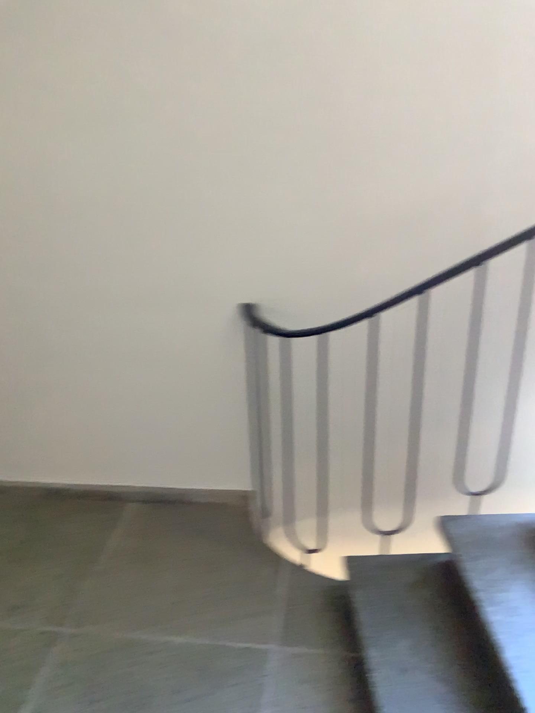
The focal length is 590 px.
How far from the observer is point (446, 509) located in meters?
2.38

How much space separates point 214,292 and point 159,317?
0.24 metres

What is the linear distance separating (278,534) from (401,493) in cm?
56

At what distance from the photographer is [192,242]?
210cm

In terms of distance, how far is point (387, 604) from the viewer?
181cm

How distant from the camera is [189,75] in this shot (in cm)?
189

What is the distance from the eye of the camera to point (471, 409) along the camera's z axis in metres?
2.24

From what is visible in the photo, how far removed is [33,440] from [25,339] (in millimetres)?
453

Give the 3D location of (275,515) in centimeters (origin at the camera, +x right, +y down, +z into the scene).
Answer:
(4, 71, 252)

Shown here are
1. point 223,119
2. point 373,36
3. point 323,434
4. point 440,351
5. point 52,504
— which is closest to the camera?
point 373,36

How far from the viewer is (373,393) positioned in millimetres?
2250

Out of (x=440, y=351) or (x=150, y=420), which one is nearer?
(x=440, y=351)

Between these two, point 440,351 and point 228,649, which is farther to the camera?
point 440,351

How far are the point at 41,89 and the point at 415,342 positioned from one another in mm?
1546

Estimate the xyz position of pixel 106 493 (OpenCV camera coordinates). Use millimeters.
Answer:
(-688, 619, 2537)

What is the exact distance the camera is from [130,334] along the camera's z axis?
2.26m

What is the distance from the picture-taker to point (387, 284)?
2092mm

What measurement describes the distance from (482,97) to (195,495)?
6.04ft

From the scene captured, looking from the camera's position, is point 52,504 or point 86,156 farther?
point 52,504

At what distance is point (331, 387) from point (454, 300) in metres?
0.55

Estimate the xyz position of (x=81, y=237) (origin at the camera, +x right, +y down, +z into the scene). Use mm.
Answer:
(-667, -403, 2129)

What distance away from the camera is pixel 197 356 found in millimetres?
2271

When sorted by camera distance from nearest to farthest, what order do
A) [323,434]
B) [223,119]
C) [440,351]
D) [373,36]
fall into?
[373,36] < [223,119] < [440,351] < [323,434]
